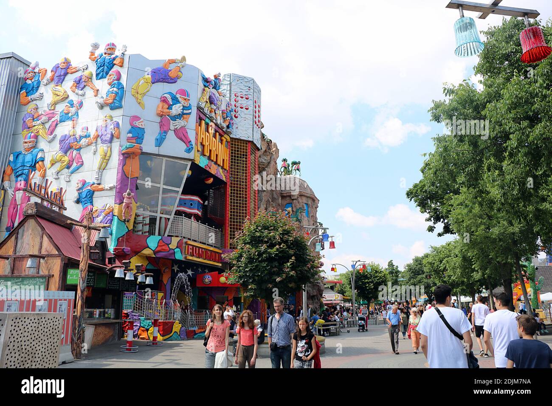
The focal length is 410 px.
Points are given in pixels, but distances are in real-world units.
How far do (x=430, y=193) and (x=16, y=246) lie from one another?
29.9m

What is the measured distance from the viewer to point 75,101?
87.4ft

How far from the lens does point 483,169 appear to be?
13938 mm

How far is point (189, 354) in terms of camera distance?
1515cm

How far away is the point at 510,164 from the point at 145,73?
21136 millimetres

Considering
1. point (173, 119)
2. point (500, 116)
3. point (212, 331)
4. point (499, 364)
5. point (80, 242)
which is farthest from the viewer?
point (173, 119)

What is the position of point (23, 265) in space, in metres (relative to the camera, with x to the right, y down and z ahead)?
(-10.05, 2.48, 16.48)

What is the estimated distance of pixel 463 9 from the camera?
5129 mm

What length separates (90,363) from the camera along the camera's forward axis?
12.5 m

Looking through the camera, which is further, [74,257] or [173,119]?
[173,119]

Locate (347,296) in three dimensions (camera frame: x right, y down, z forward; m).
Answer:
(12.88, 16.68, 74.12)

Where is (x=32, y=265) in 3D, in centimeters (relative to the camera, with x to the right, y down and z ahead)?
(-938, 242, 1598)

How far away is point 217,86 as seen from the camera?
93.8 feet

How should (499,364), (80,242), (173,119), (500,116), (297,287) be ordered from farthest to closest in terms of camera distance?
(173,119)
(80,242)
(297,287)
(500,116)
(499,364)

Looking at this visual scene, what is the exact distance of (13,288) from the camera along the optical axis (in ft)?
53.6

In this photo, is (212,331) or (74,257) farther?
(74,257)

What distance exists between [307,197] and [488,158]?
30.3 metres

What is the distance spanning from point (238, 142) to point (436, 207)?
1769 centimetres

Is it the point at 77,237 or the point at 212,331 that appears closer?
the point at 212,331

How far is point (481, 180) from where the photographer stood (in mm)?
14391

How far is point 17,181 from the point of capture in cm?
2789

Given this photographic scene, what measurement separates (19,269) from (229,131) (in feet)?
55.5

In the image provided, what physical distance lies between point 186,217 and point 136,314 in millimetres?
8576
